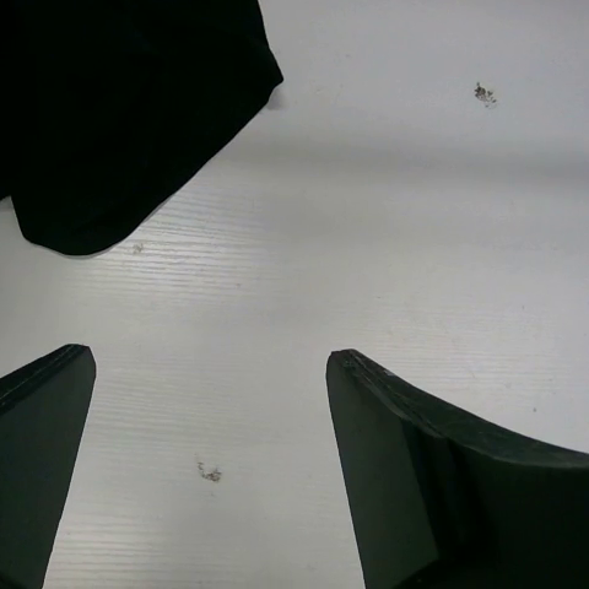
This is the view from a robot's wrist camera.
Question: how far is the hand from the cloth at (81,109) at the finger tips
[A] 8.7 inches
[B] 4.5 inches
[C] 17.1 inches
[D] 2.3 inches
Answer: A

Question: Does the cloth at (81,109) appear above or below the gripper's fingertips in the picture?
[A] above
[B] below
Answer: A

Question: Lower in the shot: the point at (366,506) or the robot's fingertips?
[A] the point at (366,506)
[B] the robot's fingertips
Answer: A

